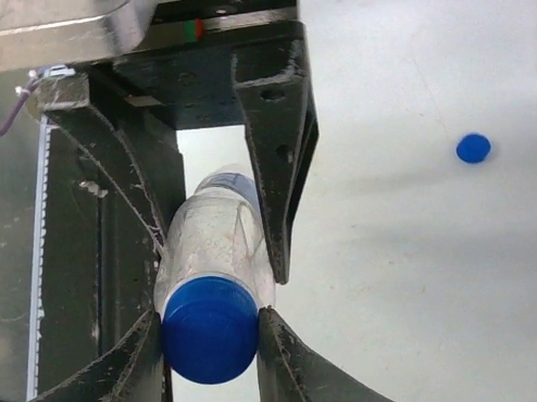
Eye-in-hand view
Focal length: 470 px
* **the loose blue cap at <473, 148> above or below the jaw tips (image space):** above
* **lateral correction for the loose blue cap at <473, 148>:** right
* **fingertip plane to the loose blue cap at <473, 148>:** 31.1 cm
